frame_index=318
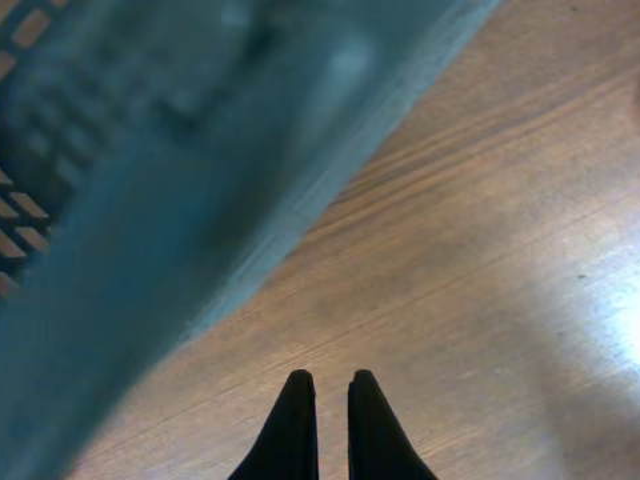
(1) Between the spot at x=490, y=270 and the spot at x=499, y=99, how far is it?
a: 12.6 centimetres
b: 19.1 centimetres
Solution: a
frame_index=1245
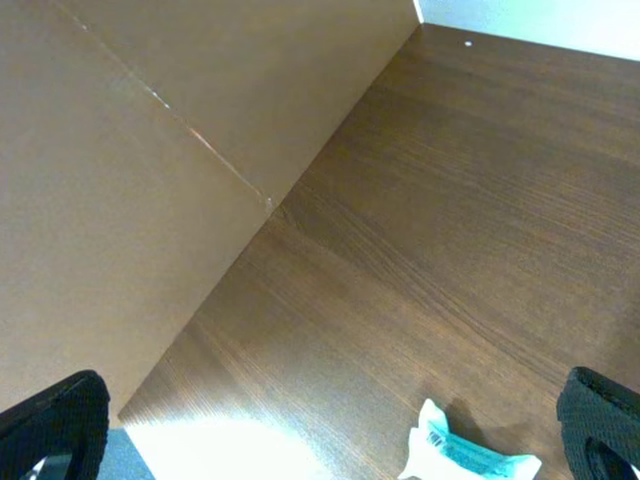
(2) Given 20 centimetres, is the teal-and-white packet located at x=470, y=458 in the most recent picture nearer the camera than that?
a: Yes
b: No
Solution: b
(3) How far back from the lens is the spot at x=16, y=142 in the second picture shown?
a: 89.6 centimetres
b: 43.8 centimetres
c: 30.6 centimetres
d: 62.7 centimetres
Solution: b
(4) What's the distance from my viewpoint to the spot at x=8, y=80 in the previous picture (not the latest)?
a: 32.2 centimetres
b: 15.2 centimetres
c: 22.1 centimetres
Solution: a
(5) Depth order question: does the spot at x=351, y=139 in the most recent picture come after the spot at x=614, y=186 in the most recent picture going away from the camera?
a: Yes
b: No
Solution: a
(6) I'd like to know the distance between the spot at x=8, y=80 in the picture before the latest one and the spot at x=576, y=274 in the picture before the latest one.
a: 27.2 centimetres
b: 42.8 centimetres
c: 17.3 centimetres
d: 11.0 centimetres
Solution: b
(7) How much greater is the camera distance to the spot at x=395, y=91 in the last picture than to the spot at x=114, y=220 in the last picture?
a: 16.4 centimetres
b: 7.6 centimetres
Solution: a
